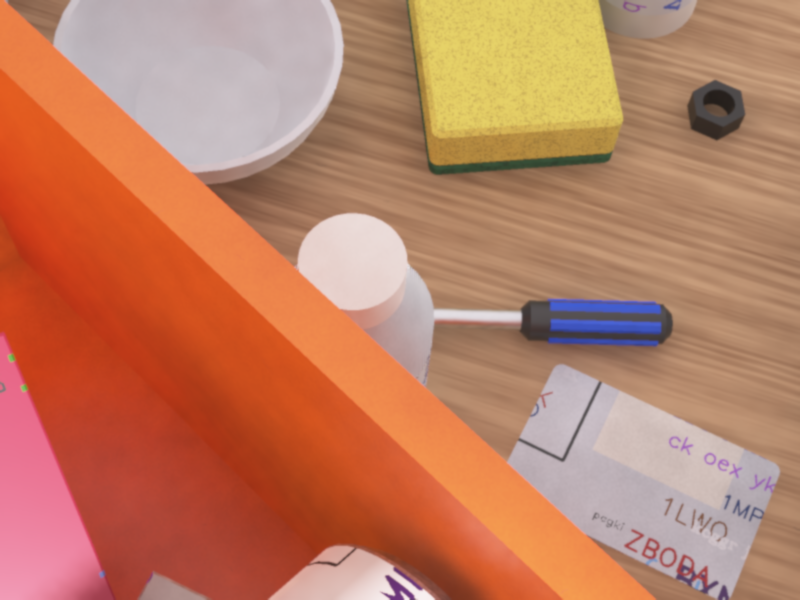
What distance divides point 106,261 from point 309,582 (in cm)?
11.9

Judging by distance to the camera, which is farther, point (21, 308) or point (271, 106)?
point (271, 106)

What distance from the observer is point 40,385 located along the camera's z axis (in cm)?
46.4

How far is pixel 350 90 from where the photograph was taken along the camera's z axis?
52.7 centimetres

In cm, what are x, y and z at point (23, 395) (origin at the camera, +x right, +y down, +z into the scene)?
(-9.4, 2.4, 33.1)

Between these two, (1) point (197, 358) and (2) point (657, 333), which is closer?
(1) point (197, 358)

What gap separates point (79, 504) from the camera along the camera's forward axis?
1.463ft

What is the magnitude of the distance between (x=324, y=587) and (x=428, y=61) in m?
0.25

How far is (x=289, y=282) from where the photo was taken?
0.30 m

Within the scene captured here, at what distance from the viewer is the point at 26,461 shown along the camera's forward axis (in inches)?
12.96

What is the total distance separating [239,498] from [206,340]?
0.11 meters

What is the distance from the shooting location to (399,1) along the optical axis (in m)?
0.55

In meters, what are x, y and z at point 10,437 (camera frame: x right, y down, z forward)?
(-0.096, 0.034, 0.328)

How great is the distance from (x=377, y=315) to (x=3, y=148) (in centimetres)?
11.9

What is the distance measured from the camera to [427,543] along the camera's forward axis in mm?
321

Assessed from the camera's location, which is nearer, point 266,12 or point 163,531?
point 163,531

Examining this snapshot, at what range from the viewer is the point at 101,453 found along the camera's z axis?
0.45 metres
